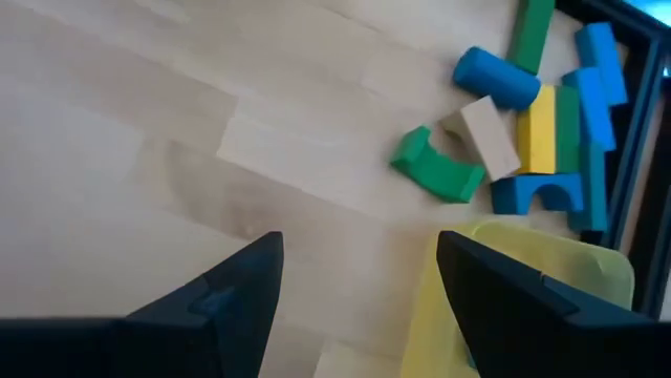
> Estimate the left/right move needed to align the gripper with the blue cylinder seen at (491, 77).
Right: 11 cm.
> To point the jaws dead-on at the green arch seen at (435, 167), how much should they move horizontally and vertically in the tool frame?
Right: 7 cm, down: 2 cm.
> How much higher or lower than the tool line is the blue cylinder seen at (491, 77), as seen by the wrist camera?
Up: 4 cm.
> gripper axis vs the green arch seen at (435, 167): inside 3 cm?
No.
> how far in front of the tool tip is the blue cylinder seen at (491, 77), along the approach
Roughly 18 cm.
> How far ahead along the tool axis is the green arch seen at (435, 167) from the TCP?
Roughly 15 cm.
